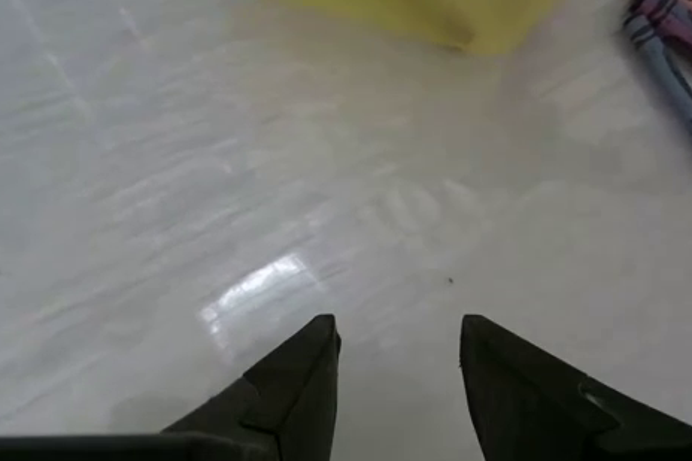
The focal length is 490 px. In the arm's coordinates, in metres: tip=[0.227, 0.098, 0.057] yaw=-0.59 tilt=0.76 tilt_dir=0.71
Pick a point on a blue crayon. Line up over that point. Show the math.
Blue crayon: pixel (689, 109)
Going straight down, the gripper lands at: (349, 370)
Error right in the image ≈ 0.141 m
Error up in the image ≈ 0.108 m
Image right, in the arm's axes = (cos(yaw), sin(yaw)) = (cos(-0.59), sin(-0.59)) = (0.831, -0.556)
Image up, in the arm's axes = (-sin(yaw), cos(yaw)) = (0.556, 0.831)
Move = error right × image right + error up × image up = 0.141 × (0.831, -0.556) + 0.108 × (0.556, 0.831) = (0.177, 0.011) m
Target = tip + move = (0.227, 0.098) + (0.177, 0.011) = (0.404, 0.109) m
Distance to move = √(0.177² + 0.011²) = 0.177 m
Lined up before the move (within 0.02 m)? 0.177 ≥ 0.02, so no
